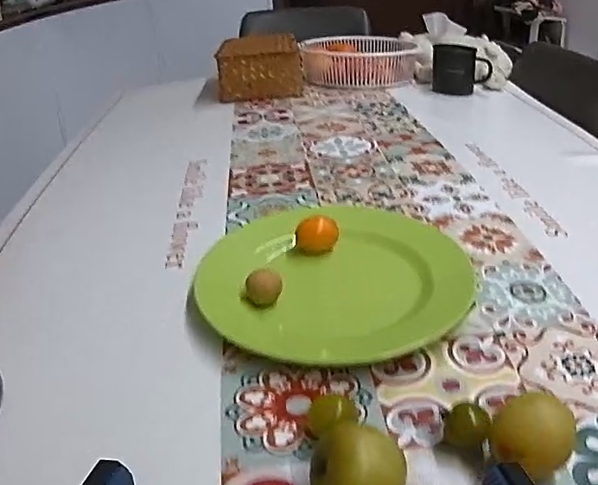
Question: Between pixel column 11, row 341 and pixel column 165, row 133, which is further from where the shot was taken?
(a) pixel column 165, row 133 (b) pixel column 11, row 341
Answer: (a) pixel column 165, row 133

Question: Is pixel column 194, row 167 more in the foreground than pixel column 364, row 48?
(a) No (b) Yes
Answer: (b) Yes

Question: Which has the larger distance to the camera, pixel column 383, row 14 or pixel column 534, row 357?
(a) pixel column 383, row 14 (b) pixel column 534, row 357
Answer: (a) pixel column 383, row 14

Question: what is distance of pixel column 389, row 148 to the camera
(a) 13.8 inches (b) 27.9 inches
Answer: (b) 27.9 inches

